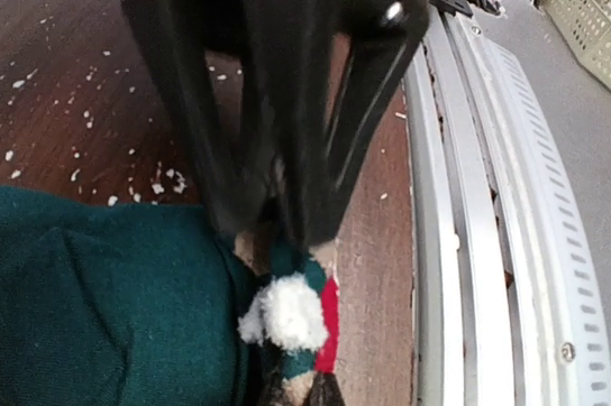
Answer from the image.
1. Does the metal rail near (489, 196) have to move left or right to be centred horizontally in the picture?
A: left
B: right
A
2. Which horizontal direction in the frame leads the metal rail near (489, 196) to the white pompom near (290, 311)?
A: right
B: left
B
3. Imagine the robot picked up the metal rail near (489, 196) and placed it at the white pompom near (290, 311). Would it have moved the object closer to the camera or farther from the camera?
A: closer
B: farther
A
4. Up or down: where is the metal rail near (489, 196) in the image relative to the white pompom near (290, 311)?
A: up
B: down
A
